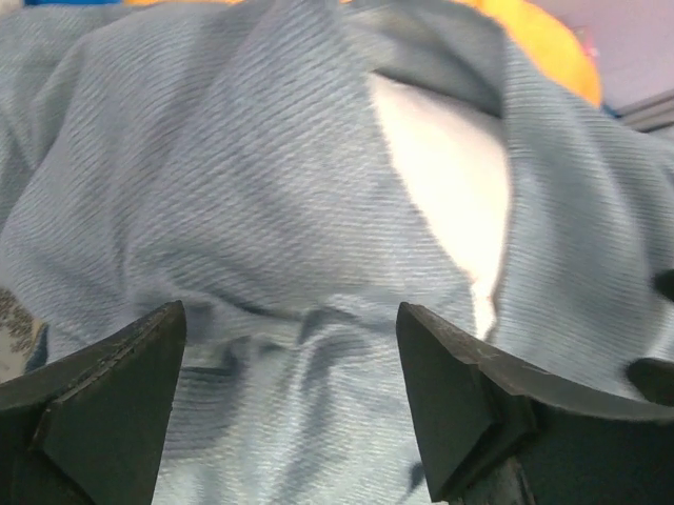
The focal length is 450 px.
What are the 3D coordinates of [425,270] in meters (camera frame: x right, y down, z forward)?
(0.034, 0.007, 0.180)

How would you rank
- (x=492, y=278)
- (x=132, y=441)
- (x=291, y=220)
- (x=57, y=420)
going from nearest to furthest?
(x=57, y=420) → (x=132, y=441) → (x=291, y=220) → (x=492, y=278)

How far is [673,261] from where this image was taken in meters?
0.283

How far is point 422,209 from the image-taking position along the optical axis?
205 millimetres

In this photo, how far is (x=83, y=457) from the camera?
76 mm

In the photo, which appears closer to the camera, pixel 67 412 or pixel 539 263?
pixel 67 412

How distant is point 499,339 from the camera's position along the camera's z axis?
227mm

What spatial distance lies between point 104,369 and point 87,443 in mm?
14

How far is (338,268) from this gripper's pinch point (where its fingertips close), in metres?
0.026

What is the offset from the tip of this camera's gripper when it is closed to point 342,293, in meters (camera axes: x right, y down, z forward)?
(0.017, -0.005, 0.023)

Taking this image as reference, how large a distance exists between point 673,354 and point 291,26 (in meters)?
0.304

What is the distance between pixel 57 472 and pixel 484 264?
0.640 ft

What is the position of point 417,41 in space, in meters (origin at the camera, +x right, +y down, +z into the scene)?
(0.040, -0.105, 0.230)

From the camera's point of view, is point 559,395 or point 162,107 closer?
point 559,395

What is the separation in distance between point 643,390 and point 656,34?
2.429 ft

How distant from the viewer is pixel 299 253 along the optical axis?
15.8 cm

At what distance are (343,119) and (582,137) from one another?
167mm

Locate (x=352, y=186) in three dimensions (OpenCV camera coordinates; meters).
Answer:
(0.005, -0.023, 0.159)

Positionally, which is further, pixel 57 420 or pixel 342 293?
pixel 342 293

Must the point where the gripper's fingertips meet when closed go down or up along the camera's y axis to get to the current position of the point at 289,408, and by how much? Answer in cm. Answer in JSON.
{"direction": "down", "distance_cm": 4.2}

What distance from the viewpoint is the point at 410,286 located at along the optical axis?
7.02 inches

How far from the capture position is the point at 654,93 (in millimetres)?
858

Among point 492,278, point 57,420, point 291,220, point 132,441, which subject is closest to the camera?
point 57,420

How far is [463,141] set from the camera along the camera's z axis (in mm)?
225

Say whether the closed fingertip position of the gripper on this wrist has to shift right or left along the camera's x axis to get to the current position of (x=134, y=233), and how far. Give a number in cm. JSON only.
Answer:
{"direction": "left", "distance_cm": 5.7}

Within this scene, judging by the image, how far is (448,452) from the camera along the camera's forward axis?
104 mm

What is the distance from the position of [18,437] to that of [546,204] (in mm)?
239
